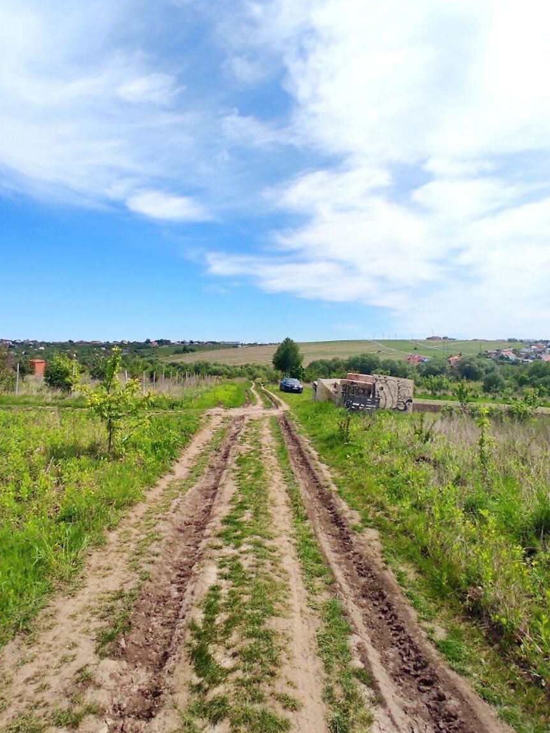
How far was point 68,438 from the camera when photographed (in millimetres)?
11326

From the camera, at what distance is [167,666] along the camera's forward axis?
13.1ft

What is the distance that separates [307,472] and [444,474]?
3.28 meters

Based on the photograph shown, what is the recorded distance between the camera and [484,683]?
4010 mm

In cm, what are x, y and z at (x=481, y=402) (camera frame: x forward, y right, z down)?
(3458, 1651, 289)

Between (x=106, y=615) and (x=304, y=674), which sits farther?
(x=106, y=615)

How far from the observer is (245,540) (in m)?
6.66

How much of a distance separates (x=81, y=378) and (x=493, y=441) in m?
10.2

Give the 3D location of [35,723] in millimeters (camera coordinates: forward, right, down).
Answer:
(3285, -1759, 2616)

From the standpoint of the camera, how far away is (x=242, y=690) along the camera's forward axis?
3.64m

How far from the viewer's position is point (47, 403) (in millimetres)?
23111

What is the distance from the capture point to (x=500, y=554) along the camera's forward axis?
573 cm

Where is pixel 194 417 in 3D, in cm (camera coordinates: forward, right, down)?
(1804, -342, 216)

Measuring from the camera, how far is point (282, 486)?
958 cm

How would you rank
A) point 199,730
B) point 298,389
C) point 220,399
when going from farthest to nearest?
point 298,389 > point 220,399 > point 199,730

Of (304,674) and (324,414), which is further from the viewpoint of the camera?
(324,414)

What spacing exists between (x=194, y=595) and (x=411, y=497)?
15.9 feet

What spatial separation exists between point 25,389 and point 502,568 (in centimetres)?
2951

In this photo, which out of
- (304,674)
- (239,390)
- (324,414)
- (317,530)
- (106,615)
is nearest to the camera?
(304,674)

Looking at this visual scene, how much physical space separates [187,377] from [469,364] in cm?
4377

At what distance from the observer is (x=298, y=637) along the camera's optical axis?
4.42 m

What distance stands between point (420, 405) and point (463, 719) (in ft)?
106
